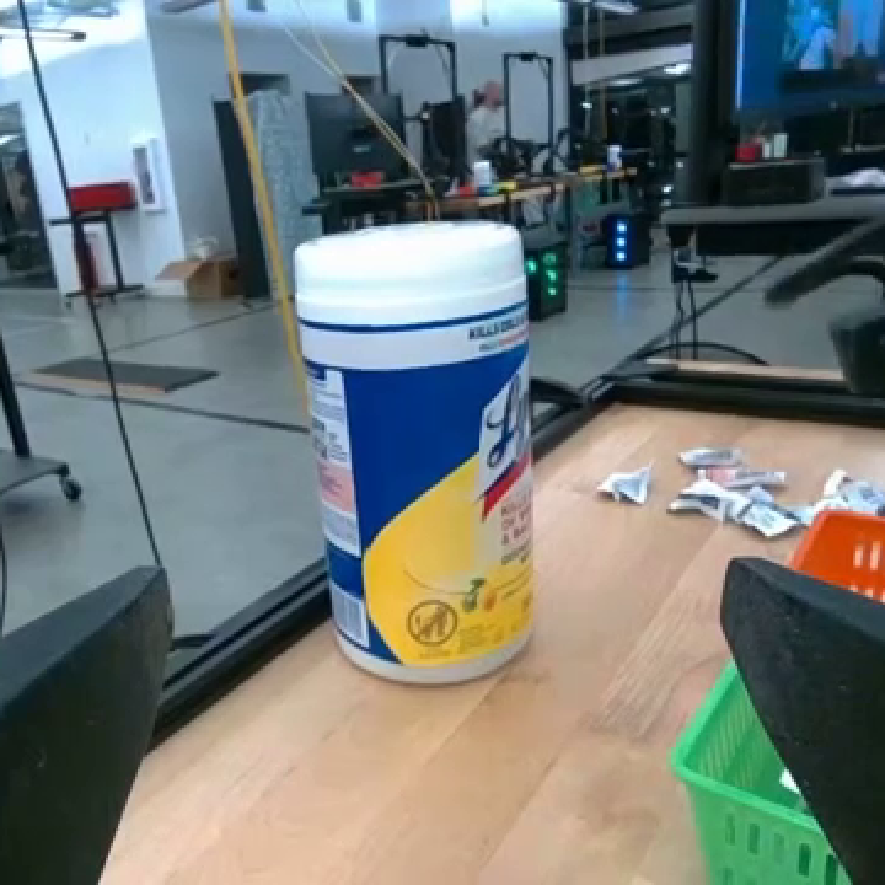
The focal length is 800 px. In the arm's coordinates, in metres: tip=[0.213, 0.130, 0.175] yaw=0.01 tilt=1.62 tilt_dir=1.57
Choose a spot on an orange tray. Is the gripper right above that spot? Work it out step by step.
Orange tray: at (883, 556)
Going straight down, the gripper lands: below the picture
Error right in the picture ≈ 0.234 m
Error up in the picture ≈ 0.259 m
Picture right, in the arm's axes = (cos(yaw), sin(yaw)) = (cos(0.01), sin(0.01)) = (1.000, 0.010)
Picture up, in the arm's axes = (-sin(yaw), cos(yaw)) = (-0.010, 1.000)
Move = error right * picture right + error up * picture up = 0.234 * (1.000, 0.010) + 0.259 * (-0.010, 1.000) = (0.231, 0.261) m
Goal = tip + move = (0.213, 0.130) + (0.231, 0.261) = (0.444, 0.391) m
Length of the move = sqrt(0.231^2 + 0.261^2) = 0.349 m
Lined up (within 0.02 m)? 0.349 >= 0.02, so no
